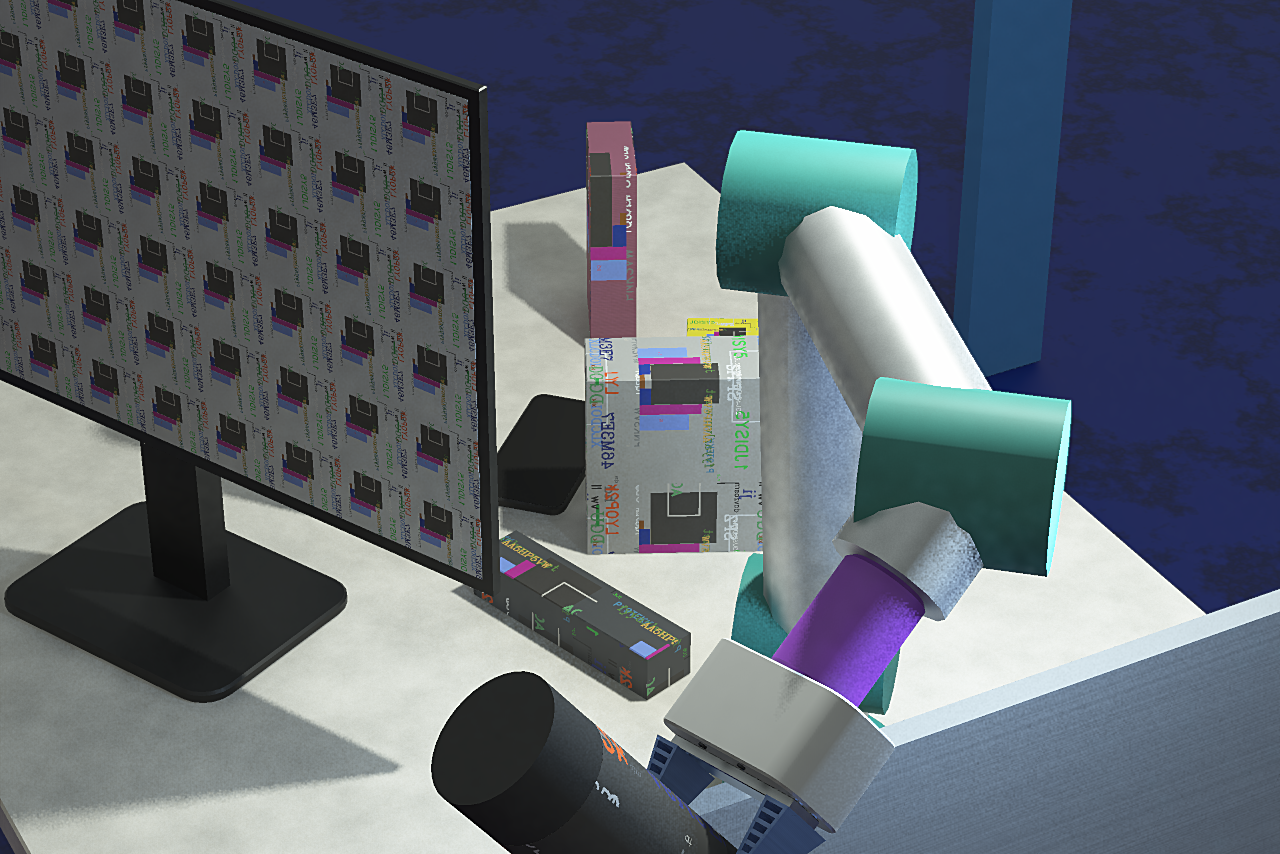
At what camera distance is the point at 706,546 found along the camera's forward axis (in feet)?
7.71

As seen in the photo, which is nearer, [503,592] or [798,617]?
[798,617]

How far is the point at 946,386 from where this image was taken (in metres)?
1.63

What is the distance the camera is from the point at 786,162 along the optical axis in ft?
5.75

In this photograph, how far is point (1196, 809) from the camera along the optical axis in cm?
208.6

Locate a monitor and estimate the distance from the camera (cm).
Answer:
(244, 314), 208.6 cm

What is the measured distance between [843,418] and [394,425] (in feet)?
1.14

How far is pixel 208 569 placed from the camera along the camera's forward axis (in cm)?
226.8

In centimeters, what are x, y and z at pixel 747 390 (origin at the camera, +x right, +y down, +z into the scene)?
(8.0, -2.7, 227.2)

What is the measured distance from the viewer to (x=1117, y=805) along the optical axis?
204.2 cm

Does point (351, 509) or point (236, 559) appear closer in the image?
point (351, 509)

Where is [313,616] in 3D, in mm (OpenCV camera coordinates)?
(-242, 141, 2265)

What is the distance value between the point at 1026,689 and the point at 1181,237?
8.635 ft

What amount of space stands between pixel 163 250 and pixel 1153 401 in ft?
7.39

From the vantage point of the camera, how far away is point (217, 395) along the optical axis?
2144mm

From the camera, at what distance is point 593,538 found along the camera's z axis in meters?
2.34

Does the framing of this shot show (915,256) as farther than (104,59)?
Yes

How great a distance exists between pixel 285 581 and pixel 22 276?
30.2 centimetres
